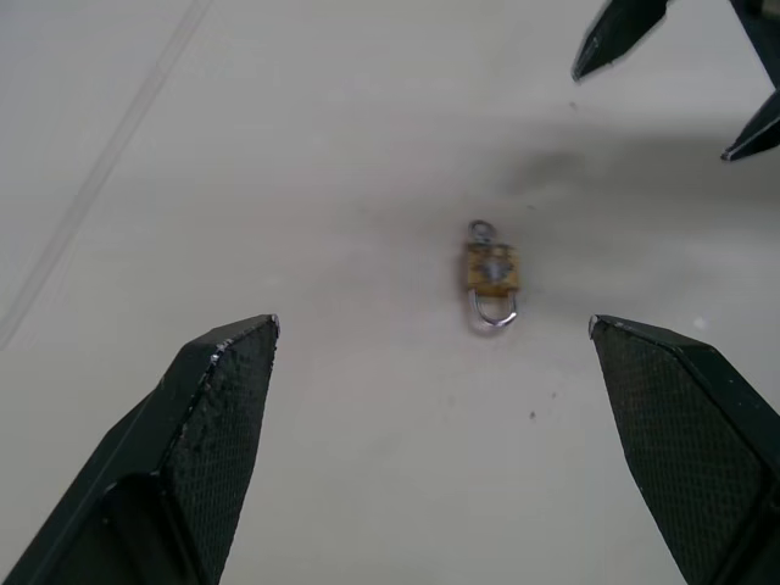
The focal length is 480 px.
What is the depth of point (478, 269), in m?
0.205
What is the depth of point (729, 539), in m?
0.062
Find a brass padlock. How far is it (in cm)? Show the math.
Pixel: (491, 261)
Edge pixels: (466, 274), (518, 273)
Span in pixels = sqrt((518 - 466)^2 + (274 - 273)^2) = 52 px
Actual span ≈ 2.2 cm
Distance = focal length * actual span / span in pixels = 480 * 2.2 / 52 = 20.3 cm
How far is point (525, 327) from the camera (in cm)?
19.4
